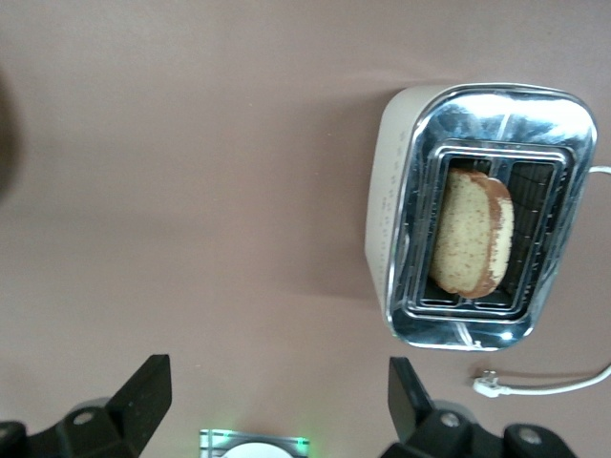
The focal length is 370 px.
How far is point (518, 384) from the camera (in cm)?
60.7
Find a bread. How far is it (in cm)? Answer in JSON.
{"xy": [472, 248], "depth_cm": 29.7}
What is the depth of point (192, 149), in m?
0.481
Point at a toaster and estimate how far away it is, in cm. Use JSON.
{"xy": [527, 135], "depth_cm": 28.9}
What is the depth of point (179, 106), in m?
0.463
